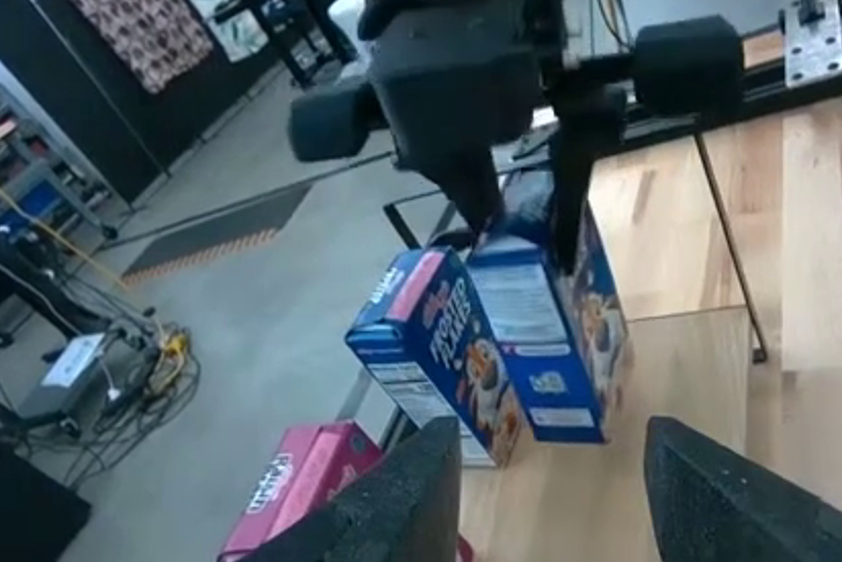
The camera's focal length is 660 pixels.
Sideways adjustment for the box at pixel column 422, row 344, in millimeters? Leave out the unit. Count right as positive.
-49
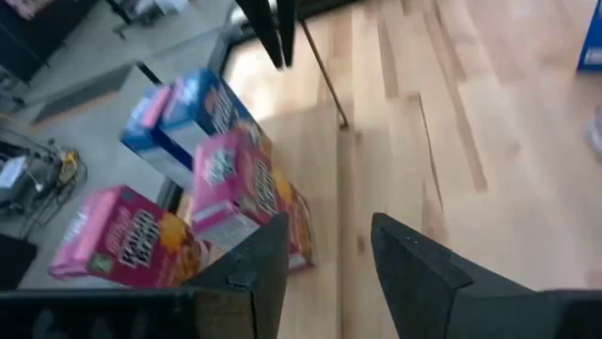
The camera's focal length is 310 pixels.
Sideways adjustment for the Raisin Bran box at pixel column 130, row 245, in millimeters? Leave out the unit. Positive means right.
-150
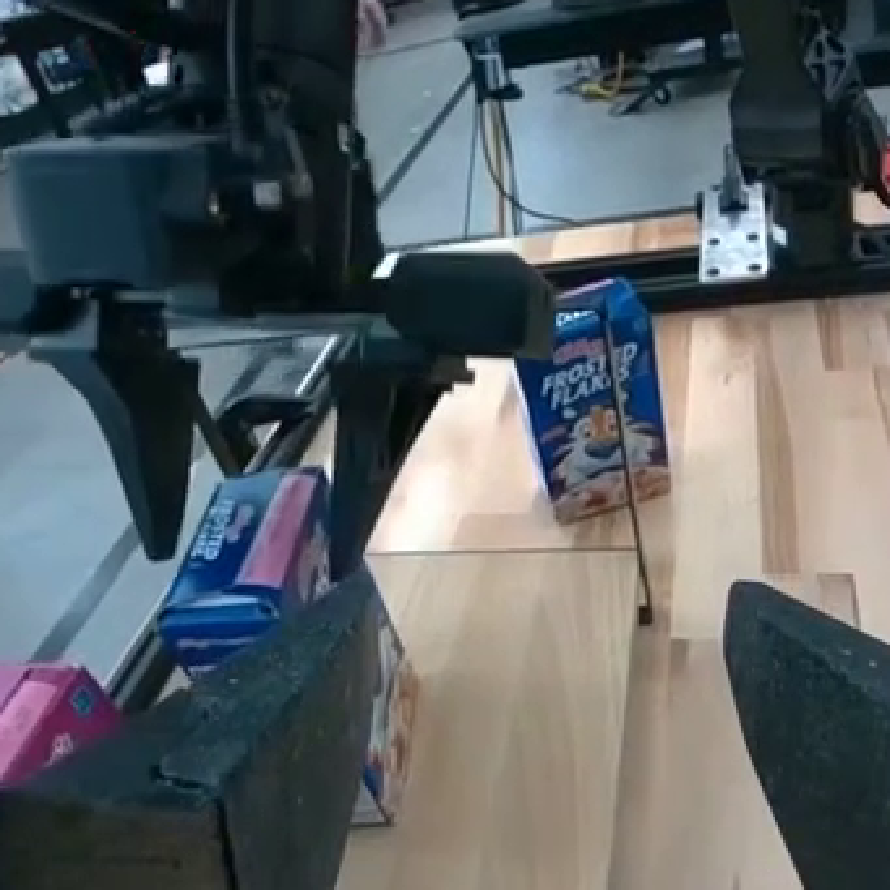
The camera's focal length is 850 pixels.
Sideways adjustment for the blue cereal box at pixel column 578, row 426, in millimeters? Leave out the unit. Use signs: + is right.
+43
